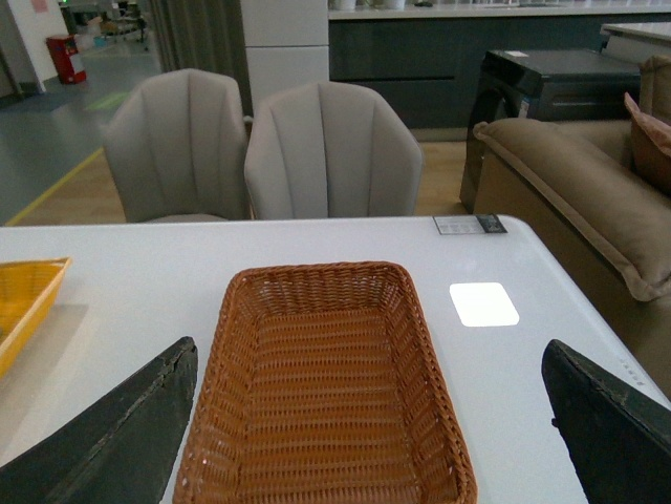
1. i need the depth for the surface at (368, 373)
50.1 centimetres
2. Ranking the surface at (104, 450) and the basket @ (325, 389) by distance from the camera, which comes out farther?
the basket @ (325, 389)
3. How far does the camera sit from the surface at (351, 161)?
106.4 centimetres
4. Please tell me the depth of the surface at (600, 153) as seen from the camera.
125.1 centimetres
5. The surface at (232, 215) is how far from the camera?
133.8 centimetres
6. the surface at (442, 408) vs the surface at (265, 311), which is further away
the surface at (265, 311)
